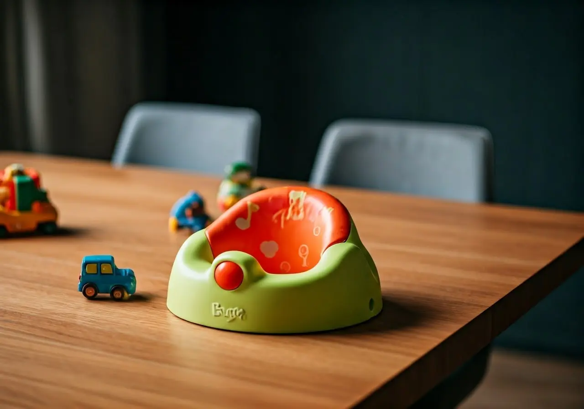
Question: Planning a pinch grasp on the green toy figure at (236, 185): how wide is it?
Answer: 0.06 m.

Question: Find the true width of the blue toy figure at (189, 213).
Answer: 0.08 m.

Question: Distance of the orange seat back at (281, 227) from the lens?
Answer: 1.81 m.

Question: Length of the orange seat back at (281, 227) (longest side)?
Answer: 0.21 m.

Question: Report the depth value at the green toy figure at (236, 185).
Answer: 2.34 m.

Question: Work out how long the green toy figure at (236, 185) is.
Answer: 0.10 m.

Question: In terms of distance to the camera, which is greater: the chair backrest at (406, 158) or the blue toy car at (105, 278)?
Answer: The chair backrest.

